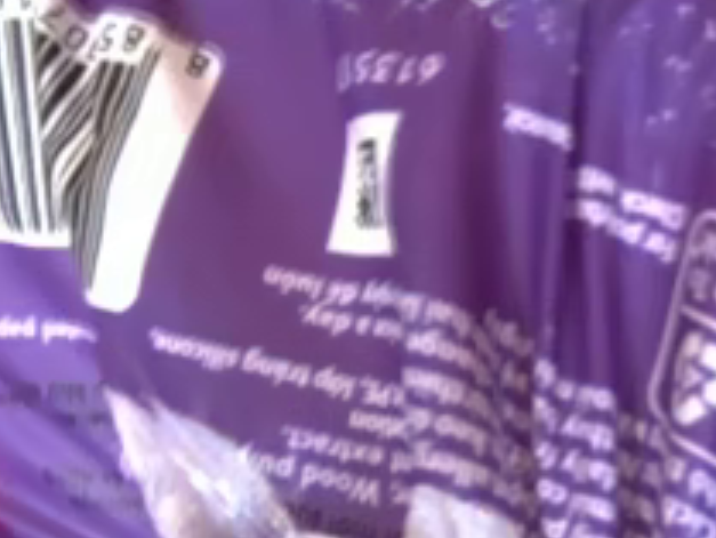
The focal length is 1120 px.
Straight-line distance, the surface at [549, 361] to the surface at [114, 502]?
Answer: 4 centimeters.
Distance of the surface at [118, 11] from the lens?
Answer: 10 centimeters.
How far away from the viewer does the surface at [549, 361] sit?
Answer: 8 centimeters.
